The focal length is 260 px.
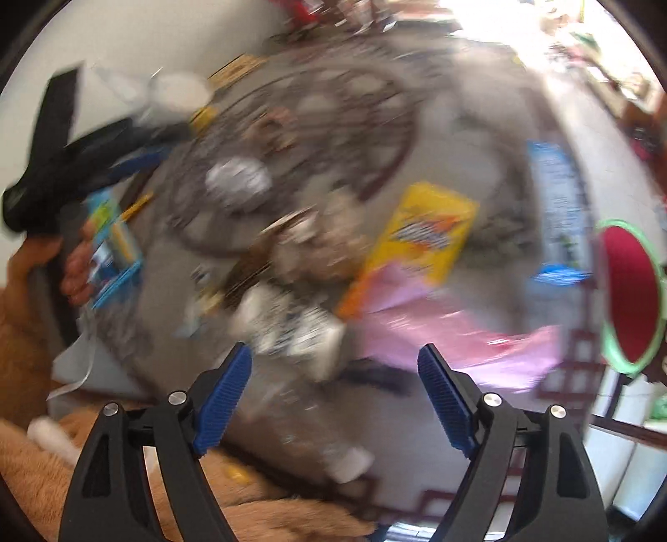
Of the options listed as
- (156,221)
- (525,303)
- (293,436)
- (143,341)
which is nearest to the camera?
(525,303)

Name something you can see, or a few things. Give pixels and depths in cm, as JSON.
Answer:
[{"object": "pink plastic bag", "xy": [450, 334], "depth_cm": 14.5}, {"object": "cups", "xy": [292, 321], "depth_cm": 19.3}, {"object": "yellow box", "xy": [430, 234], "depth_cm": 19.3}]

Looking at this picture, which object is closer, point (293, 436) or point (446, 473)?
point (446, 473)

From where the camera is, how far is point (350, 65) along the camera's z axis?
1.233 feet

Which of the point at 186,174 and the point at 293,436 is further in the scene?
the point at 186,174

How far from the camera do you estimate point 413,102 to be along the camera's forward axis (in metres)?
0.294

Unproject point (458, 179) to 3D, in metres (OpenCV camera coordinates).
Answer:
(0.134, -0.110, 0.239)

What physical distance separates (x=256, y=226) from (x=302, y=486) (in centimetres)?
29.2

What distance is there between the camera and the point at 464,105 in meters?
0.269

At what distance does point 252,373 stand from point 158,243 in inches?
11.62

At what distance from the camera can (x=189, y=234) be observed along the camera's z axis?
33.5 cm

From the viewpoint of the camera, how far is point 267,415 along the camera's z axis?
0.726ft

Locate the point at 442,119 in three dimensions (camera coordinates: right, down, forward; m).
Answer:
(0.144, -0.216, 0.271)

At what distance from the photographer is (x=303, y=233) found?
20.9 centimetres

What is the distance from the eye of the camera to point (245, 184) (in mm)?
265

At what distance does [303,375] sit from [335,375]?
3.1cm

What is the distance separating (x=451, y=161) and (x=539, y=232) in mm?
126

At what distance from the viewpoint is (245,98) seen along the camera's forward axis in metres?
0.442
